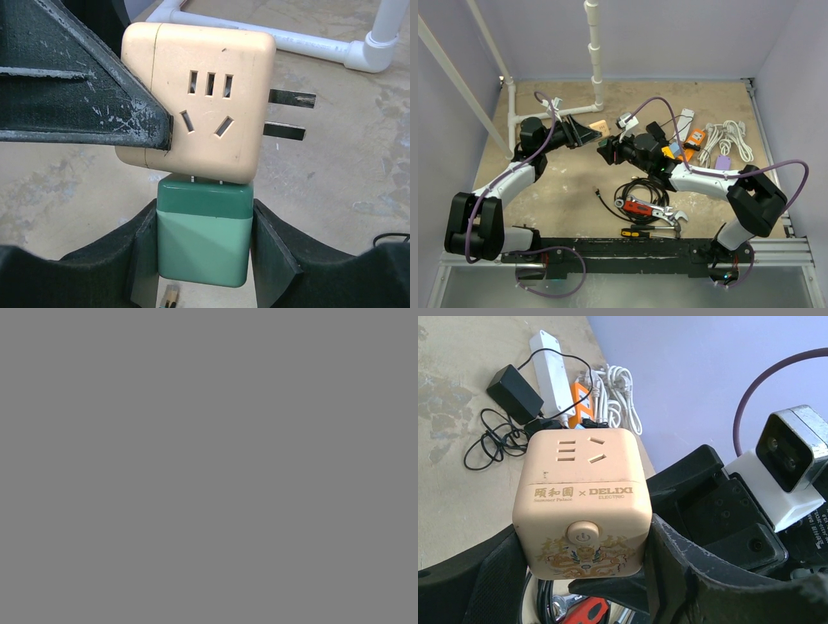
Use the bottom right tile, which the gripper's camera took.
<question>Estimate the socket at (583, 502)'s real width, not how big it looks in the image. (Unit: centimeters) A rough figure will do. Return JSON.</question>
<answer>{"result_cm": 5}</answer>
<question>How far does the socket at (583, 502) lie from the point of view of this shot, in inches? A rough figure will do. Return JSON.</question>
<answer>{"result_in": 4}</answer>
